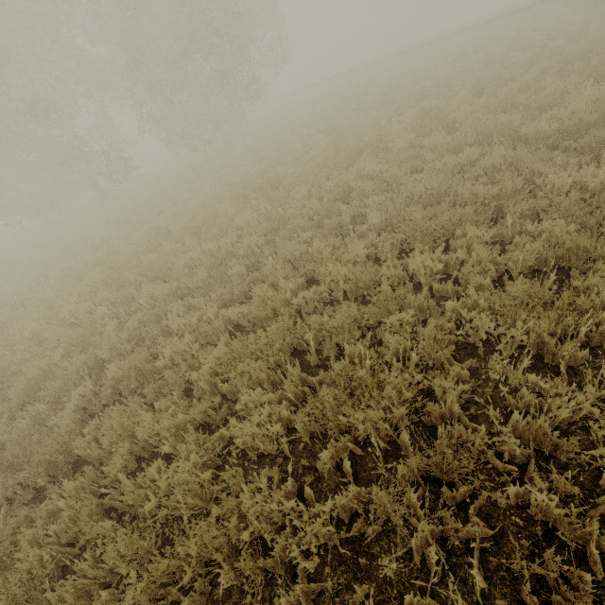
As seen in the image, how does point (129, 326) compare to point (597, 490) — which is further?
point (129, 326)

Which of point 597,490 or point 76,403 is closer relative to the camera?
point 597,490

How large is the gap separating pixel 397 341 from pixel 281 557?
2.50m

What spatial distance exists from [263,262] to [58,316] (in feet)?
18.5

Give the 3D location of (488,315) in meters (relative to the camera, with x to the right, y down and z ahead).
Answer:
(2.13, 0.15, 3.46)

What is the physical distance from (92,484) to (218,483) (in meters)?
1.77

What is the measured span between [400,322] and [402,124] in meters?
10.9

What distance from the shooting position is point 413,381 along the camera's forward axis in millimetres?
3236

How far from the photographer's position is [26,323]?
7.41 metres

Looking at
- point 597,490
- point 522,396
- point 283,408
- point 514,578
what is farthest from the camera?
point 283,408

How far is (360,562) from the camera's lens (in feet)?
8.24

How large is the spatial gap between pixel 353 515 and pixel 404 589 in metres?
0.61

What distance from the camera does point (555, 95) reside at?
795 centimetres

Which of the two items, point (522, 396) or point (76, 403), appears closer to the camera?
point (522, 396)

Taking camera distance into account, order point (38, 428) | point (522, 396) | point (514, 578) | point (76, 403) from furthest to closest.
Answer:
1. point (38, 428)
2. point (76, 403)
3. point (522, 396)
4. point (514, 578)

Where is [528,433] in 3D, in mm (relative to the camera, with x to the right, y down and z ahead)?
(1972, 1140, 2635)

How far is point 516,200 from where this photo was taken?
5152 mm

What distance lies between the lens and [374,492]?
8.01 feet

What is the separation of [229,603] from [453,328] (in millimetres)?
3562

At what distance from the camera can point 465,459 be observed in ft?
8.24

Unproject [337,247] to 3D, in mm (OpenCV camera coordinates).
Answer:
(710, -1138, 6223)

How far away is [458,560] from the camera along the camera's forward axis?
91.8 inches
